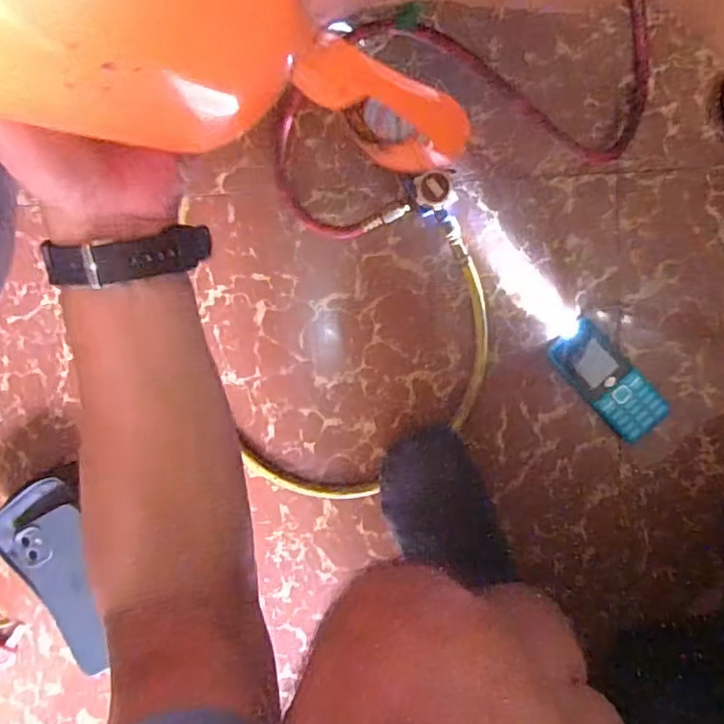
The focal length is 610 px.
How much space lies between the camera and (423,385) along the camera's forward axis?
606 mm

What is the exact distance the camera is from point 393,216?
0.55 metres

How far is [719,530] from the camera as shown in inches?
24.01

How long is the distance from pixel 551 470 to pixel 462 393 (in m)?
0.12

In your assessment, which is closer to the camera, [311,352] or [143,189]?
[143,189]

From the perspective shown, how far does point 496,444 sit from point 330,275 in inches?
9.20

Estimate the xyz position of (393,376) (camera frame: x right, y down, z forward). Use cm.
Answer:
(3.2, 1.5, 60.5)

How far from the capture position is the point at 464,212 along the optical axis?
0.57 m

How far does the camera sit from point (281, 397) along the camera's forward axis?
0.61 meters

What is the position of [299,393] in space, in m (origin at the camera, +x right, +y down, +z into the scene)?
(-0.061, 0.031, 0.607)

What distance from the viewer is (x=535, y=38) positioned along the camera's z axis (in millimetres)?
540

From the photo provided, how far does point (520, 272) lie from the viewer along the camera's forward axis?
584 mm

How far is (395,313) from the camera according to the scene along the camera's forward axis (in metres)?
0.59

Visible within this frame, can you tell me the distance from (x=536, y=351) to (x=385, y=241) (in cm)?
18.3

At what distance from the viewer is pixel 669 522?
61.7 cm

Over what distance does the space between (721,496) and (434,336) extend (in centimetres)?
33.6

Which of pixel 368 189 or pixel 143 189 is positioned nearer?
pixel 143 189

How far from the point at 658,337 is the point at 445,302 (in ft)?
0.70

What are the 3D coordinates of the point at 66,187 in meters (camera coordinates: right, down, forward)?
(-0.142, -0.084, 0.300)

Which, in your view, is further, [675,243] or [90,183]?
[675,243]

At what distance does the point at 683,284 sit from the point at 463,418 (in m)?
0.25
